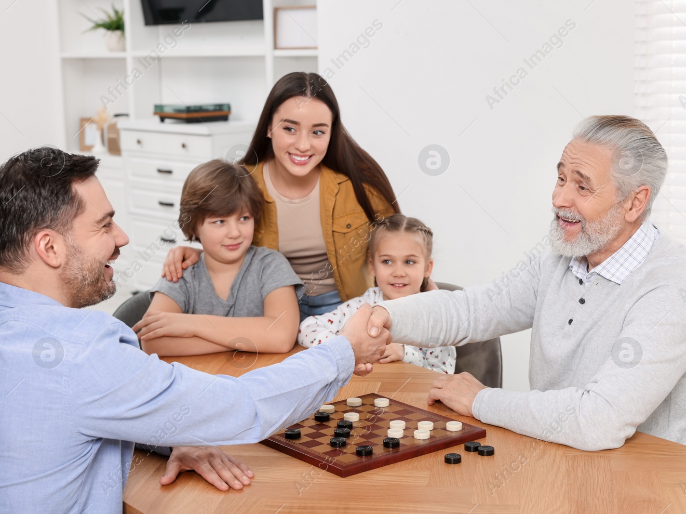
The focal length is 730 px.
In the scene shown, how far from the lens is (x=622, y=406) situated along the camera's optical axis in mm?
1376

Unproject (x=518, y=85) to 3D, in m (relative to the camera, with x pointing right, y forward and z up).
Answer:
(0.75, 3.12, 0.73)

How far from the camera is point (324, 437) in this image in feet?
4.80

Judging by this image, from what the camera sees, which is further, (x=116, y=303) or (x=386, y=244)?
(x=116, y=303)

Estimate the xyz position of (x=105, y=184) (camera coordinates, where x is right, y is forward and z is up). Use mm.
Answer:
(-1759, 5410, 539)

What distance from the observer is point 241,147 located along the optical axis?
324 centimetres

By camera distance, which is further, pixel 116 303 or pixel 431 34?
pixel 116 303

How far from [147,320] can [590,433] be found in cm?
125

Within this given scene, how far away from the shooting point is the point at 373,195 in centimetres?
259

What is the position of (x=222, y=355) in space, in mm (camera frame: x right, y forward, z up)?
(-343, 2082, -281)

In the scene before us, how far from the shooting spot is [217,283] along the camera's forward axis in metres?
2.27

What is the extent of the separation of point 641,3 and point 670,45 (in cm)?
20

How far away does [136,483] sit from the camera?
133 centimetres

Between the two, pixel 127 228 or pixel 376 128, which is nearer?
pixel 376 128

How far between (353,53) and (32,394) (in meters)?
2.80

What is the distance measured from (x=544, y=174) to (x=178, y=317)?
1772 mm

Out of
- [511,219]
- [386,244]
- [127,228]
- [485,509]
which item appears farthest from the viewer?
[127,228]

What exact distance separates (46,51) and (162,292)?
427cm

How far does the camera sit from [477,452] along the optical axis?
140 centimetres

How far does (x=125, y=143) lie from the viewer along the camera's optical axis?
497 cm

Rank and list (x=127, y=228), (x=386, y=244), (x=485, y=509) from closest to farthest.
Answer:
(x=485, y=509) → (x=386, y=244) → (x=127, y=228)

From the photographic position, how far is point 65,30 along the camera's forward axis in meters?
5.70

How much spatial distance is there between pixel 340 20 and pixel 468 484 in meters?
2.82
